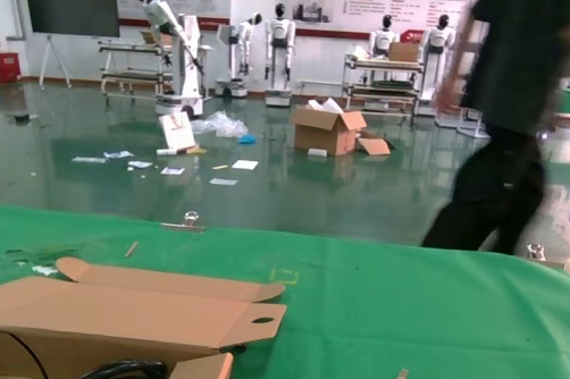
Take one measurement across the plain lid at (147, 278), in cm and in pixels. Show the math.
True span ≈ 29.4 cm
Endpoints: (56, 267), (278, 295)
Span in pixels = √((278 - 56)² + (295 - 267)²) = 224 px
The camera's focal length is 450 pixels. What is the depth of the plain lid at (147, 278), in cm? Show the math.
Depth = focal length × true span / span in pixels = 450 × 29.4 / 224 = 59.1 cm
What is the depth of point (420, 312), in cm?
55.8
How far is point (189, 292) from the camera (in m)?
0.573
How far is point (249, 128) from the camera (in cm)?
484.0
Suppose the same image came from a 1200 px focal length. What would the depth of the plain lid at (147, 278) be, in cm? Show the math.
Depth = focal length × true span / span in pixels = 1200 × 29.4 / 224 = 157.5 cm
